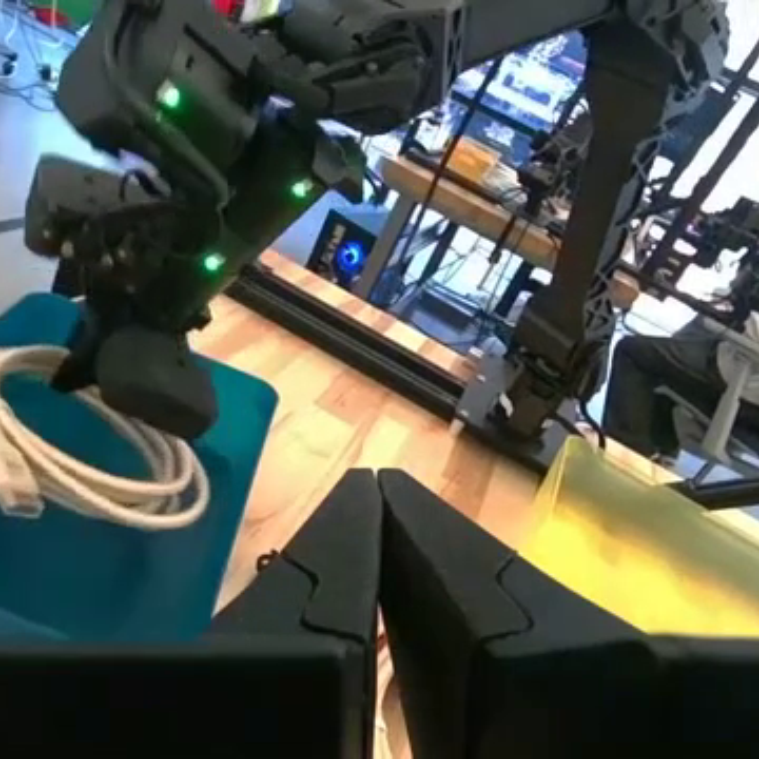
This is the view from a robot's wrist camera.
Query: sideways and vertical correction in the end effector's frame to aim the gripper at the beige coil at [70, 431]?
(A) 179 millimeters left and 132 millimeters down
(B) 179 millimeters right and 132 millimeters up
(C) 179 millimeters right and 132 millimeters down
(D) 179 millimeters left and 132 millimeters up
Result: A
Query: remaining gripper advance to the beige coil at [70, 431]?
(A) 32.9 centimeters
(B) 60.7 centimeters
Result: A
